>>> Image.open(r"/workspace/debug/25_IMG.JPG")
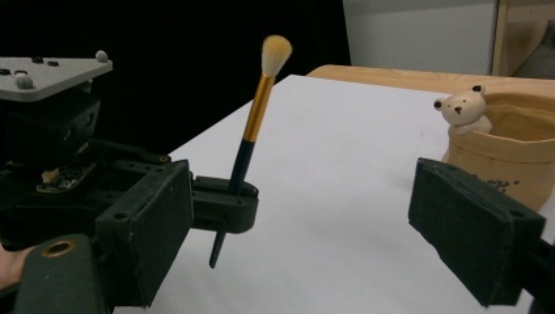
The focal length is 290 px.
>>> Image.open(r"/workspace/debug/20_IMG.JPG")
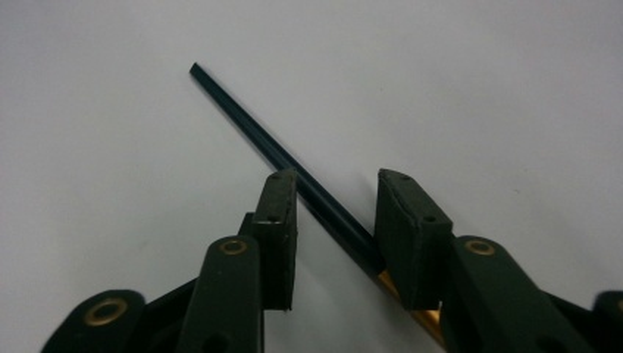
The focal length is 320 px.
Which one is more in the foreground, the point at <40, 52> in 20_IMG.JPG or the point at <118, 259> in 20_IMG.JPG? the point at <118, 259> in 20_IMG.JPG
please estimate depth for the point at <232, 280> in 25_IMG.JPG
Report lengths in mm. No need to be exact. 268 millimeters
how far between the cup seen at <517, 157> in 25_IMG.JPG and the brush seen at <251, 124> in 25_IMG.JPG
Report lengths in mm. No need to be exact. 189 millimeters
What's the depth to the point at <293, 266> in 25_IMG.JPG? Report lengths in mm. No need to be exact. 259 millimeters
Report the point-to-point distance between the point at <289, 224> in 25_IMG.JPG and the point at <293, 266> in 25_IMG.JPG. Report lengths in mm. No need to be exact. 50 millimeters
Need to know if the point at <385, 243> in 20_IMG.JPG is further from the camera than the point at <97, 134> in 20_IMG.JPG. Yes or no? no
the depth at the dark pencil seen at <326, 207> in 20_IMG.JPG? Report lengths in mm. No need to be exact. 110 millimeters
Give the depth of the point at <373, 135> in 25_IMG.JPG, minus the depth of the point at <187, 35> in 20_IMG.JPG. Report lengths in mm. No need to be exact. 233 millimeters
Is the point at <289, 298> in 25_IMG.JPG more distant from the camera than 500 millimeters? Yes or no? no
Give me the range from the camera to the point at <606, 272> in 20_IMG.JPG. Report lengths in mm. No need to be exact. 103 millimeters
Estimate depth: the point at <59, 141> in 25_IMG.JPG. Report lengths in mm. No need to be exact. 132 millimeters
